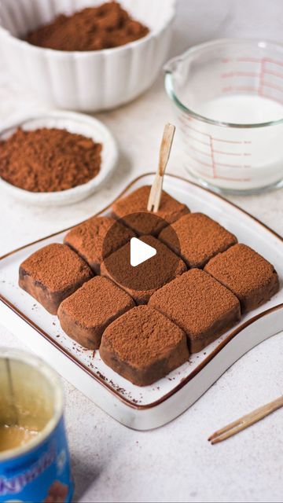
Edge to edge, how wide is the chocolate truffle square at (198, 307)? Tell me briefly.
About 0.030m across.
What is the distance between the chocolate truffle square at (198, 307) and the wooden skewer in truffle at (161, 168), measured point to point? Tell me briefly.
Somewhere around 0.070m.
